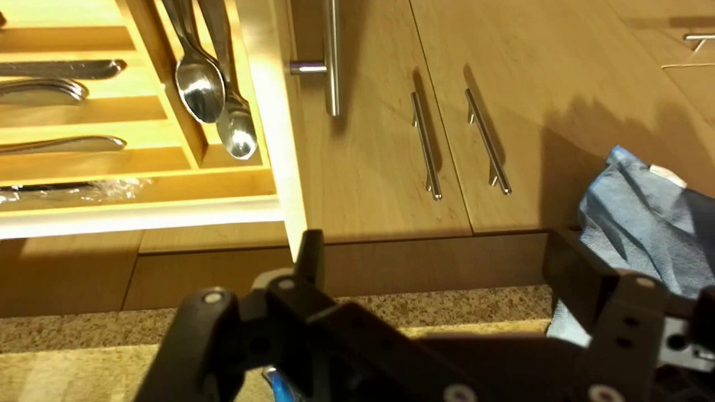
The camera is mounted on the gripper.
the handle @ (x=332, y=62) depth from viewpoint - 29.0 cm.
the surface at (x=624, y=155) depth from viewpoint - 51.1 cm.
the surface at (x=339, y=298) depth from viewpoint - 46.6 cm.
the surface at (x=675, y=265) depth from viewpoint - 44.6 cm.
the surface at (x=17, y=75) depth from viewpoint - 29.9 cm.
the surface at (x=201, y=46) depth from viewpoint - 30.2 cm.
